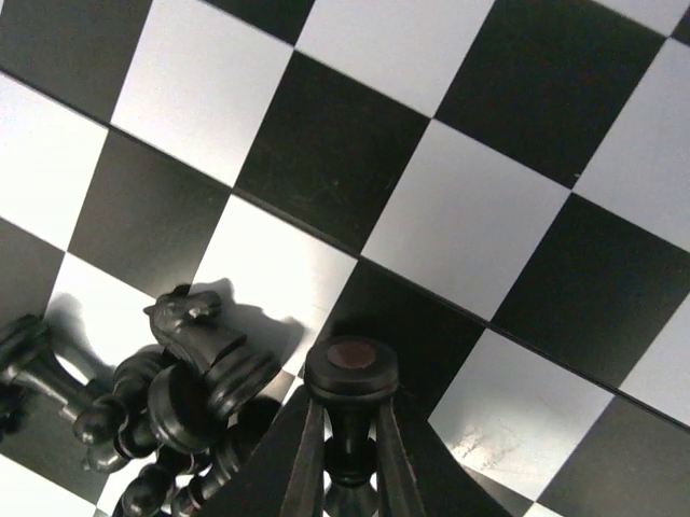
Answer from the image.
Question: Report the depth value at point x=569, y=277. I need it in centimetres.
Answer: about 8.8 centimeters

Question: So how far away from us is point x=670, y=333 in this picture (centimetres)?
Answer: about 8.7 centimeters

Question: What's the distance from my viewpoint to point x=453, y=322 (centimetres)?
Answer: about 9.2 centimeters

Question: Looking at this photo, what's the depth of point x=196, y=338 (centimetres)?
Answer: about 9.0 centimeters

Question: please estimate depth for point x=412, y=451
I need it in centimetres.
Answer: about 6.3 centimeters

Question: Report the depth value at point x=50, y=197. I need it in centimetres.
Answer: about 9.9 centimeters

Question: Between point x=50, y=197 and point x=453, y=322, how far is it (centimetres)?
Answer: about 9.8 centimeters

